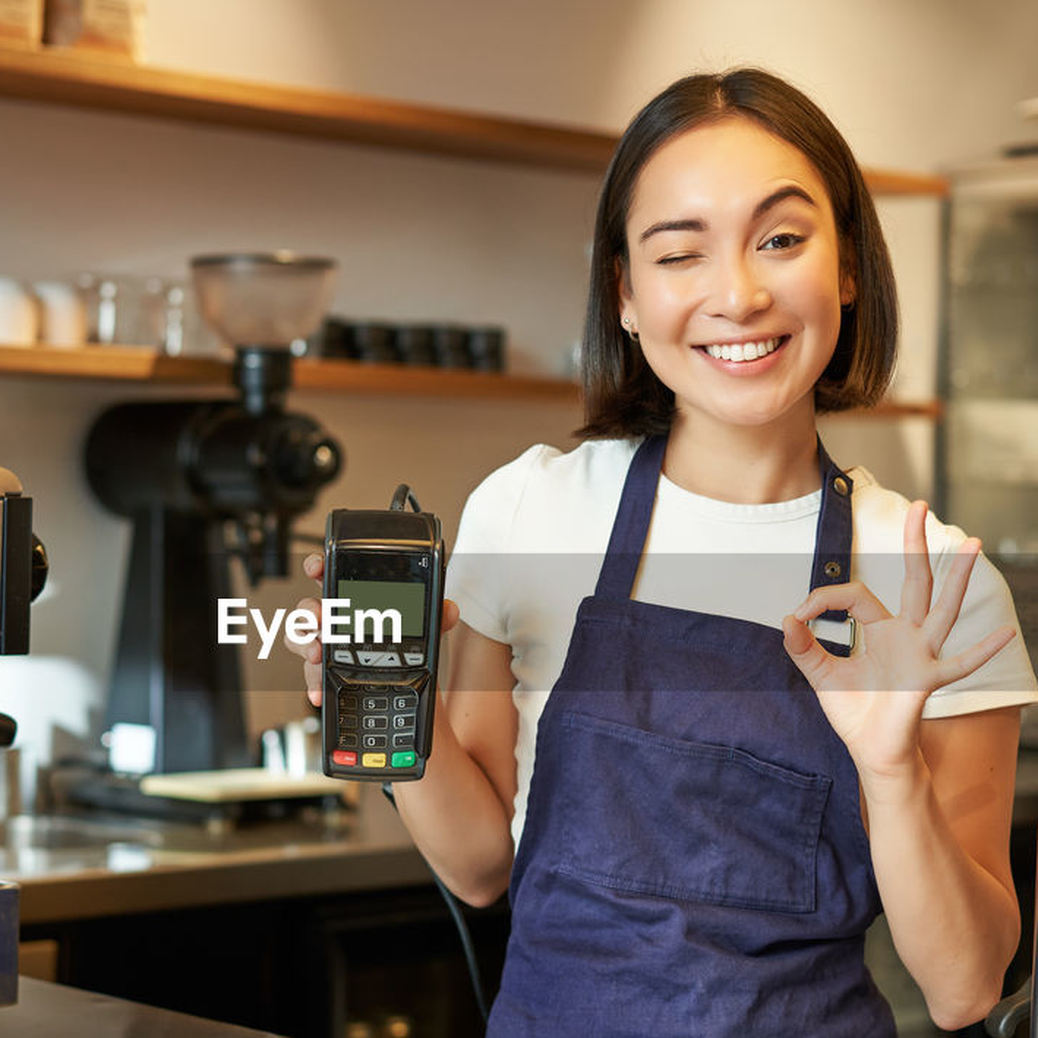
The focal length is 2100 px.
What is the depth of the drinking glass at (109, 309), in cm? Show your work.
Endpoints: (109, 274), (109, 344)
True size ≈ 10.5 cm
Size in the image = 344 - 274 = 70 px
Distance from the camera = focal length × true size / size in the image = 2100 × 10.5 / 70 = 315.0 cm
